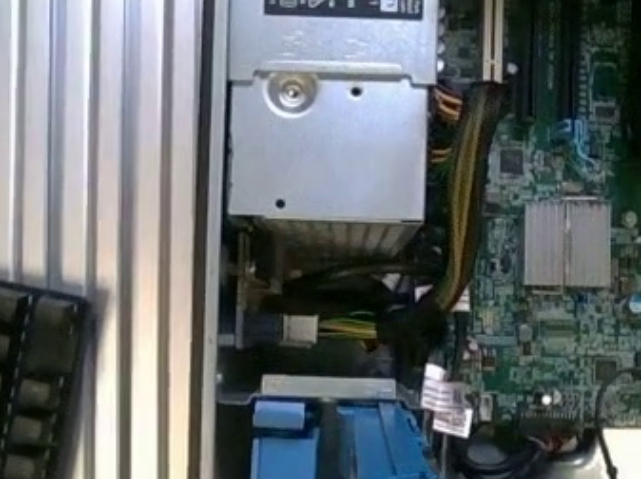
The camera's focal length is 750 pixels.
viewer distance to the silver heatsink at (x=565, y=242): 37.9 cm.
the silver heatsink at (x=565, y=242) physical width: 4.3 cm.
